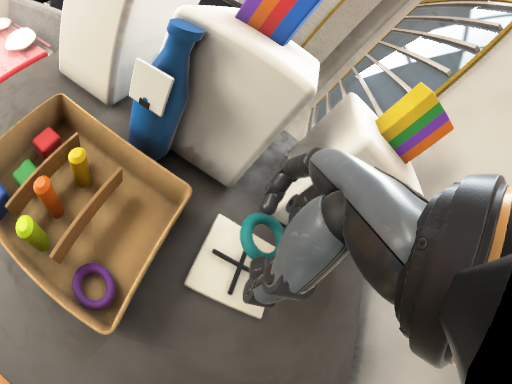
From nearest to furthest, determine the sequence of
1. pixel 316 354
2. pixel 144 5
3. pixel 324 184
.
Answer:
pixel 324 184
pixel 144 5
pixel 316 354

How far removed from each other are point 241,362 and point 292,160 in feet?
0.72

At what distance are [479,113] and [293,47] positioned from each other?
0.47 metres

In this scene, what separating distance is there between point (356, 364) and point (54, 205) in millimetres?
492

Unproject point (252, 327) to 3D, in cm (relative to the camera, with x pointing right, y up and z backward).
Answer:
(-0.4, -15.7, -20.9)

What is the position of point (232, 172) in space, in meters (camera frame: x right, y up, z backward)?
(-0.029, 0.024, -0.261)

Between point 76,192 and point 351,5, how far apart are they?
6.585 ft

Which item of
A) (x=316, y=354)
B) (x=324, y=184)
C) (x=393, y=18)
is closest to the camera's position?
(x=324, y=184)

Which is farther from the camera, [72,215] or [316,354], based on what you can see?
[316,354]

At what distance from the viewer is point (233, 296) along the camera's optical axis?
0.21 m

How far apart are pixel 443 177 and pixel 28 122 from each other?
0.68 metres

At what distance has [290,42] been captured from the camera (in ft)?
0.76

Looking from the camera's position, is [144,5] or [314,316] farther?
[314,316]

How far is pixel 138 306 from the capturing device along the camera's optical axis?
0.16m

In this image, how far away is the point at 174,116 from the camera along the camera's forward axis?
198mm

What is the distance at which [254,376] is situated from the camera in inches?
6.91

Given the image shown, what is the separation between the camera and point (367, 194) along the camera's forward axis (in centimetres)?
6.9

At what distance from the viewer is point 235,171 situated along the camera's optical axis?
258 mm

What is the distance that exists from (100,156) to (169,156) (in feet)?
0.31

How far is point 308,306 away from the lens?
26.2cm

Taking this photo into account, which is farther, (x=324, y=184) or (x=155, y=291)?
(x=155, y=291)

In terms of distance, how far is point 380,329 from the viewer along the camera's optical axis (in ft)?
0.90

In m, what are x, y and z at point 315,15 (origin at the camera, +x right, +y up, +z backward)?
(0.521, 1.547, -1.338)
